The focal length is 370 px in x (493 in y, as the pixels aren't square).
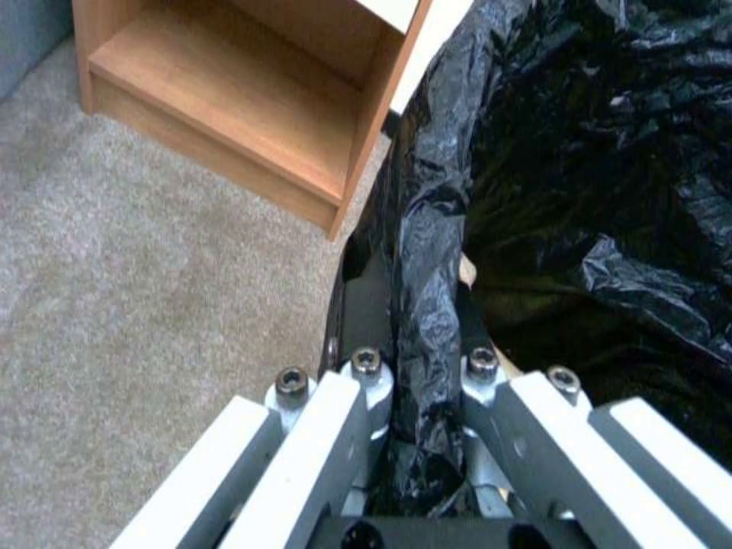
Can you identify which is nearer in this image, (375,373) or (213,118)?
(375,373)

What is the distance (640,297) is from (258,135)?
50.3 cm

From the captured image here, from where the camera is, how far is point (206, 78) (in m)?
0.571

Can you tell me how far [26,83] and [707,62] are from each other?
2.310 feet

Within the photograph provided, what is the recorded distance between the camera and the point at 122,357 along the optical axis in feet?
1.297

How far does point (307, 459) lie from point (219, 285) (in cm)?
45.8

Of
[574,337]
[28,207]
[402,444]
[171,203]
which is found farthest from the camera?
[171,203]

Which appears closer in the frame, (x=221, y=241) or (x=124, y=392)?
(x=124, y=392)

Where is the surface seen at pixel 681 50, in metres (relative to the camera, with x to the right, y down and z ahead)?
(0.141, -0.074, 0.165)

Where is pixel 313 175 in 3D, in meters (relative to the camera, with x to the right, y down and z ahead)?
(-0.078, -0.112, 0.572)

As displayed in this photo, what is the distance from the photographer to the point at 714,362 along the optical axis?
0.195 metres

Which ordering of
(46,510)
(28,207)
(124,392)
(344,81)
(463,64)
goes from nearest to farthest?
(463,64)
(46,510)
(124,392)
(28,207)
(344,81)

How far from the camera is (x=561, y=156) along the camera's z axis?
7.85 inches

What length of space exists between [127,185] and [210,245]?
12.2 centimetres

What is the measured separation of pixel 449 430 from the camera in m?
0.083

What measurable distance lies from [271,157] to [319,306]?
17.9cm

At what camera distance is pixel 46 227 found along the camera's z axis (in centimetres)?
42.4

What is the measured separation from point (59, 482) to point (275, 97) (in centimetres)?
48.0

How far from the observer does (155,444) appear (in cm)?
37.2

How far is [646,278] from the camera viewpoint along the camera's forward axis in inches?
8.27

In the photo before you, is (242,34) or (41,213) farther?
(242,34)

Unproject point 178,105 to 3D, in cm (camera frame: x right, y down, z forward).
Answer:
(-26.1, -17.6, 52.0)

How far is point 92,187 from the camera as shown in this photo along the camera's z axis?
1.556 feet
